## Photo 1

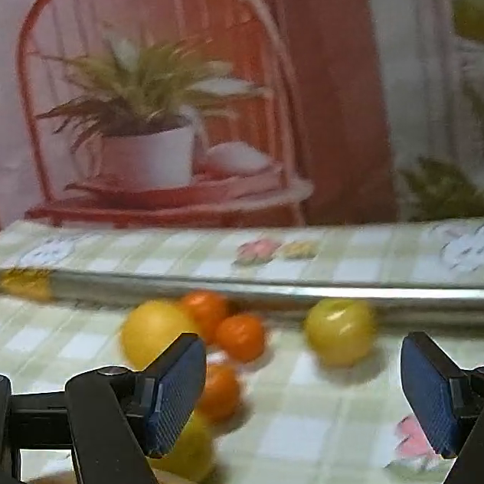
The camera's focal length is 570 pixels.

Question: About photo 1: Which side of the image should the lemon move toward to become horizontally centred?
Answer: Right.

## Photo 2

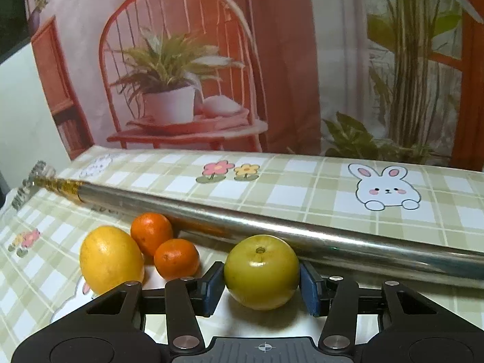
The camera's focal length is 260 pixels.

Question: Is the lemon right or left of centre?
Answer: Left.

